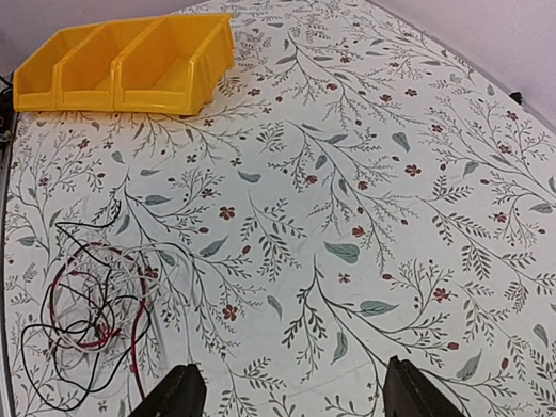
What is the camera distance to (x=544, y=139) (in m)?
0.380

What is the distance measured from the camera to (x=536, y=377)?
23.0 cm

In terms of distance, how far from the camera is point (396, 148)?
1.280 ft

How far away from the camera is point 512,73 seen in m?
0.443

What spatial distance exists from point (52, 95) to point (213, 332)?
43.2cm

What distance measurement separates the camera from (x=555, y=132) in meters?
0.394

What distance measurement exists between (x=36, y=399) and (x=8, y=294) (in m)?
0.129

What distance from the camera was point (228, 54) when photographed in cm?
49.3

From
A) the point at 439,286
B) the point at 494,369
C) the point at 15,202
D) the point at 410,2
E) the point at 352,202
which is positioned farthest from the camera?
the point at 410,2

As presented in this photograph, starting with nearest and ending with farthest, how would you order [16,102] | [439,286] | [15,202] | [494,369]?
[494,369]
[439,286]
[15,202]
[16,102]

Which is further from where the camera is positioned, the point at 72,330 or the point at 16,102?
the point at 16,102

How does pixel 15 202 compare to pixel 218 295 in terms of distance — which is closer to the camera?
pixel 218 295

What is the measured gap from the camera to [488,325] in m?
0.265

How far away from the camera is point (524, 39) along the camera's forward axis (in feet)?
1.295

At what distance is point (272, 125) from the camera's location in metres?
0.431

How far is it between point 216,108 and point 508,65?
1.442ft

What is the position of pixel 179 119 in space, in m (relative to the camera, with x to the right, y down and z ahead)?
(-0.129, -0.115, 0.456)

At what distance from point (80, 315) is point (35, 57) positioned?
0.475 metres

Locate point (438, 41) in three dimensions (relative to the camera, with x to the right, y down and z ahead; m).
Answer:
(0.280, -0.292, 0.548)

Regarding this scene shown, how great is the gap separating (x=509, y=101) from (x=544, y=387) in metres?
0.379

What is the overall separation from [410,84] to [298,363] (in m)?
0.386

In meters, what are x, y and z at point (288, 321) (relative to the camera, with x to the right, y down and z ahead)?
(0.009, 0.093, 0.291)
